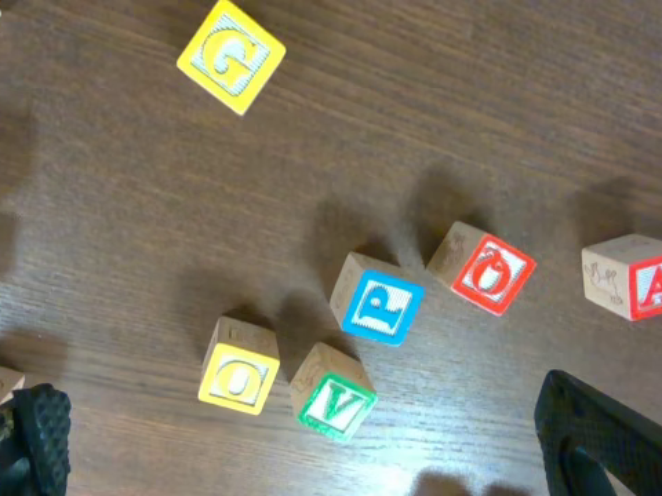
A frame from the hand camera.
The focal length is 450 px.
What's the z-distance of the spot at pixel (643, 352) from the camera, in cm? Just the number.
27.5
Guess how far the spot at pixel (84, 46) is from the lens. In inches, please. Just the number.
7.1
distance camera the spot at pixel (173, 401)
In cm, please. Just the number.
23.0
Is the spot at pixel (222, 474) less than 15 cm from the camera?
nope
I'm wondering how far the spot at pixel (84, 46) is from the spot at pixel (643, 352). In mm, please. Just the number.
334
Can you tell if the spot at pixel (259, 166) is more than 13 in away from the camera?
nope
